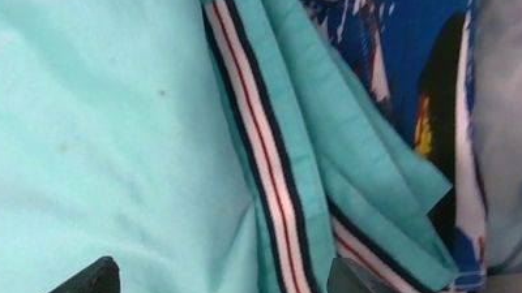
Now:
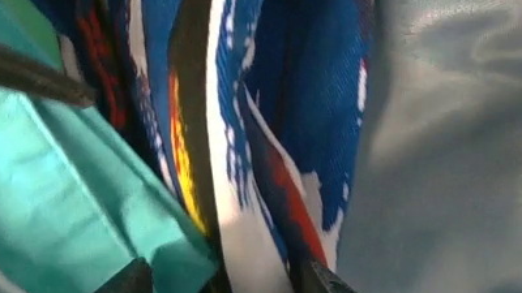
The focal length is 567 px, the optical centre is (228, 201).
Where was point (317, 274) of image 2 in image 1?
on the gripper
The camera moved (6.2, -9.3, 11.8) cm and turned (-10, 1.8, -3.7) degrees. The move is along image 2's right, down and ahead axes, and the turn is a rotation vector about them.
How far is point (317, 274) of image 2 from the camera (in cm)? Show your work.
In image 1: it moves with the camera, so can't triangulate
Depth by eye ≈ 12.8 cm
